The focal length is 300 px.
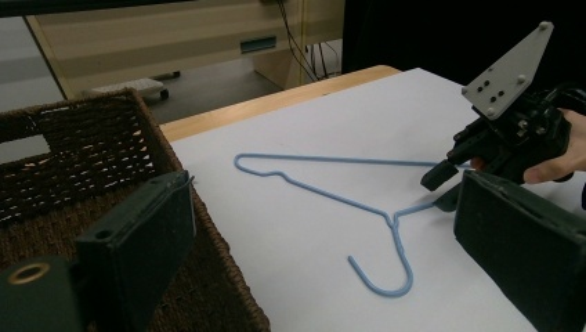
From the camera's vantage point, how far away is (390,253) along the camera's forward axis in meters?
0.30

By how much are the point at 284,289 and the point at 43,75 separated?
4.296ft

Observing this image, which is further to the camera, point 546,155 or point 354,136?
point 354,136

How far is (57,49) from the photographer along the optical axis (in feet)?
3.63

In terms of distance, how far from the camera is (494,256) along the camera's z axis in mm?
79

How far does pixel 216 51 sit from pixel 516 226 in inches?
61.83

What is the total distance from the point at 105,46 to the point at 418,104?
1.22 meters

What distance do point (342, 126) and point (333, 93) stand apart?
126 mm

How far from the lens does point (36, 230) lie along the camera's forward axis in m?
0.31

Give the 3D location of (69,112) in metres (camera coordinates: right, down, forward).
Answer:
(-0.225, -0.054, 0.299)

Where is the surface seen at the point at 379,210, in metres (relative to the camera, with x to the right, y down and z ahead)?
(0.099, 0.052, 0.347)

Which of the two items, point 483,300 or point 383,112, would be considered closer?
point 483,300

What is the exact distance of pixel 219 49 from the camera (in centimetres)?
146.8

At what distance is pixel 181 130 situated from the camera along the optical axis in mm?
507

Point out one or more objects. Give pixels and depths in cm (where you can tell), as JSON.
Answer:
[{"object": "hanger", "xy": [332, 194]}, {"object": "dark wicker basket", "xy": [89, 109], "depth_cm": 30.8}]

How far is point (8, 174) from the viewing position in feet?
0.98

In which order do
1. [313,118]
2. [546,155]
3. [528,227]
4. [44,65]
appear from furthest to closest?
[44,65] > [313,118] > [546,155] > [528,227]

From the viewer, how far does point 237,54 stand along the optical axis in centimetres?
154.1
